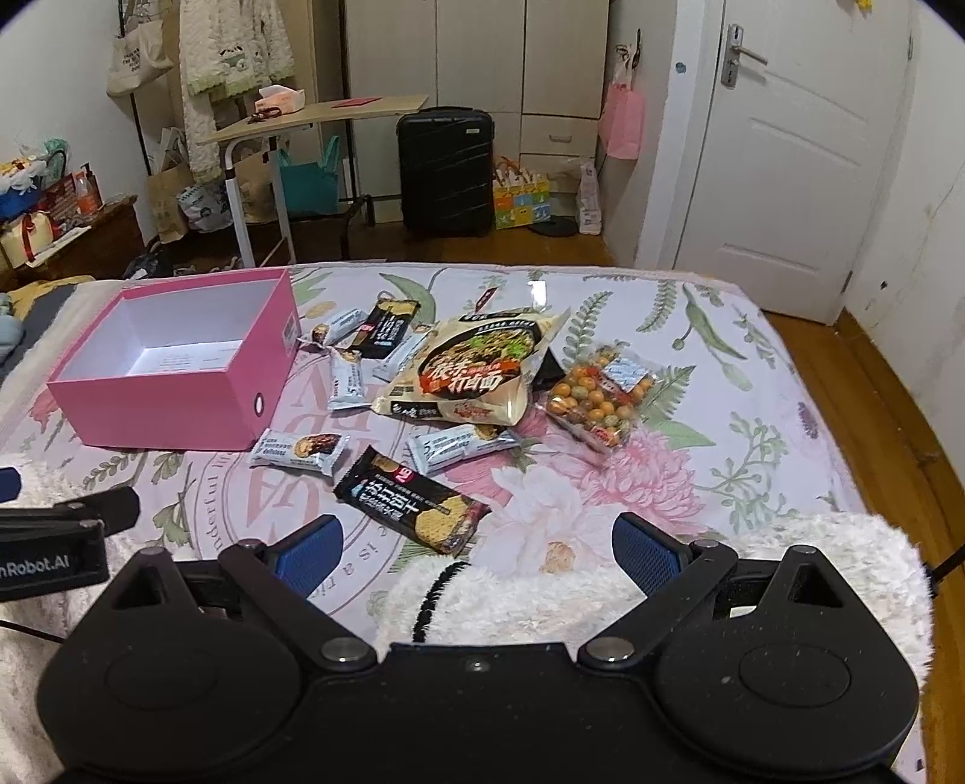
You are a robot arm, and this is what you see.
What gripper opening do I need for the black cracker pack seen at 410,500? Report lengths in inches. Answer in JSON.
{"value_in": 2.2}

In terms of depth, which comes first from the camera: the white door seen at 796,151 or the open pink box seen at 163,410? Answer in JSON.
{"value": "open pink box"}

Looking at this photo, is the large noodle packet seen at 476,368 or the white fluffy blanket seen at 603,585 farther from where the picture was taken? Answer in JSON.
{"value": "large noodle packet"}

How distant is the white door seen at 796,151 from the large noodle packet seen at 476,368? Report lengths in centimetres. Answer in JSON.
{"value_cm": 146.5}

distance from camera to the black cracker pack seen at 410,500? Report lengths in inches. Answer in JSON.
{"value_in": 14.9}

